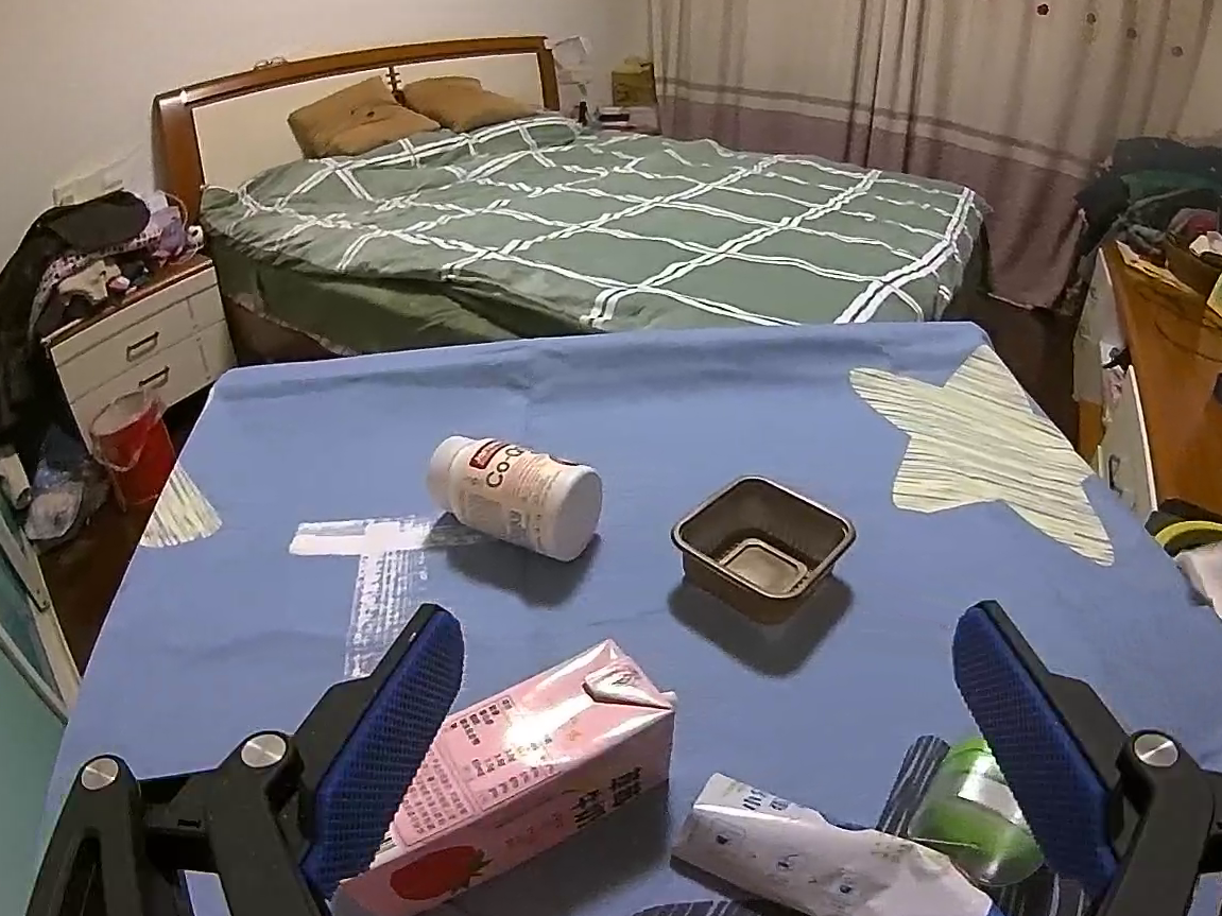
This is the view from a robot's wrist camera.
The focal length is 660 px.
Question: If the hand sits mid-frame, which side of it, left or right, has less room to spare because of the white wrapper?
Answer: right

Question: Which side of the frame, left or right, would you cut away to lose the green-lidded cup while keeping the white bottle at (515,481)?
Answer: right

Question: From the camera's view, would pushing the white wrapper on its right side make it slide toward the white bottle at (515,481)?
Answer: yes

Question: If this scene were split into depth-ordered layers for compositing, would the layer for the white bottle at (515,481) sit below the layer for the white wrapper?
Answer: yes

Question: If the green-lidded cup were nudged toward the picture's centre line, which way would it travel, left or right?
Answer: left

